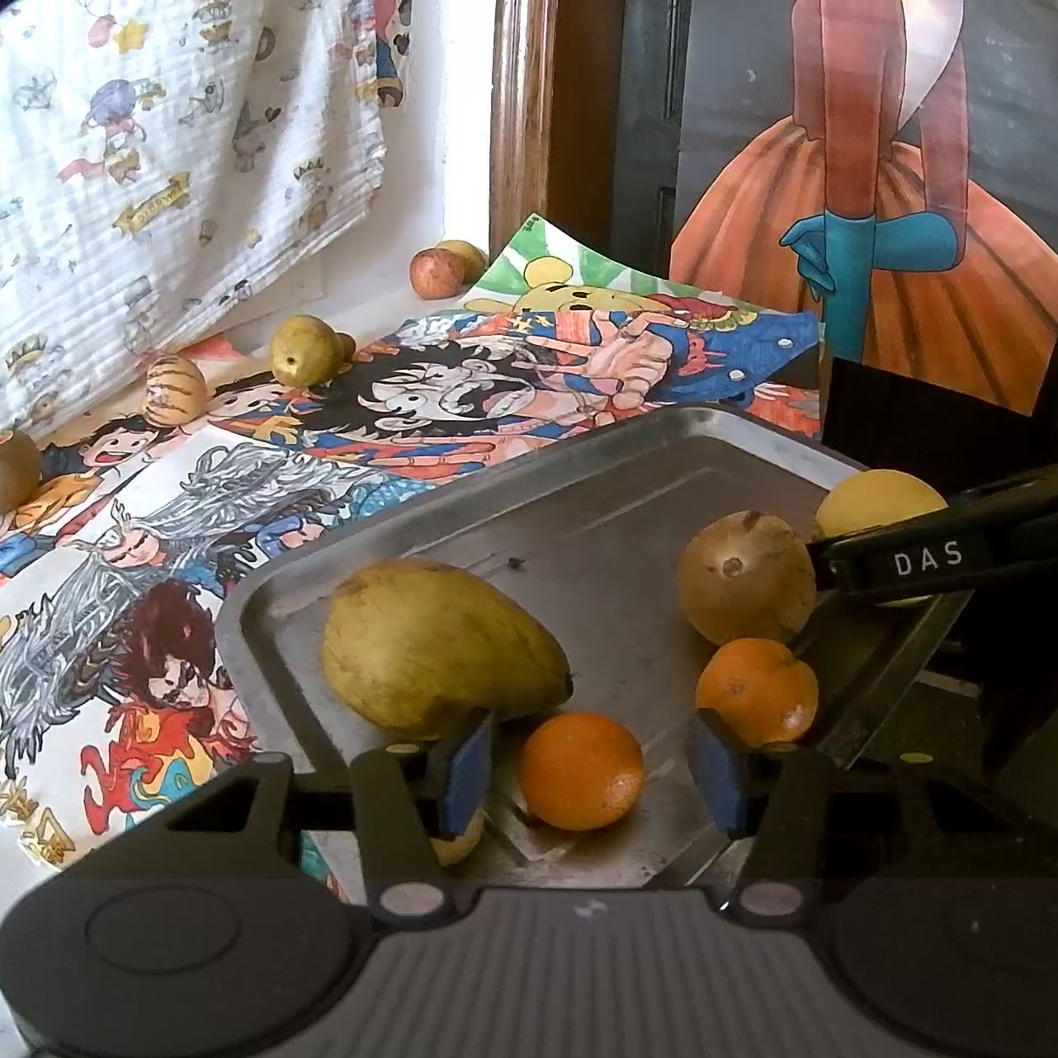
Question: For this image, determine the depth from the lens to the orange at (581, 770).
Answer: Looks like 151 millimetres.

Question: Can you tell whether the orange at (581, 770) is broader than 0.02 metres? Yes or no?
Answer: Yes.

